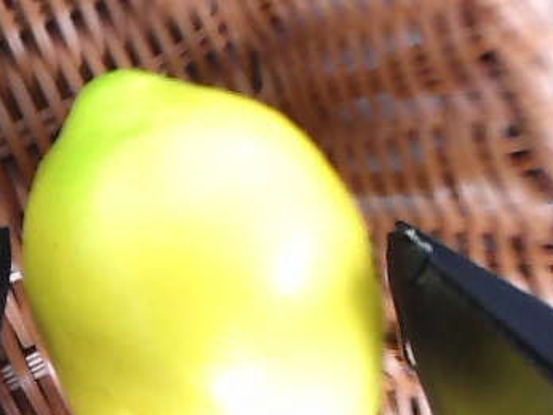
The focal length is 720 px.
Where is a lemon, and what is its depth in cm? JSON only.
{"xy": [206, 280], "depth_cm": 10.4}
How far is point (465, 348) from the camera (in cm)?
10.4
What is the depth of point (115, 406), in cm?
10.7
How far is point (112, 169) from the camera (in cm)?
10.8
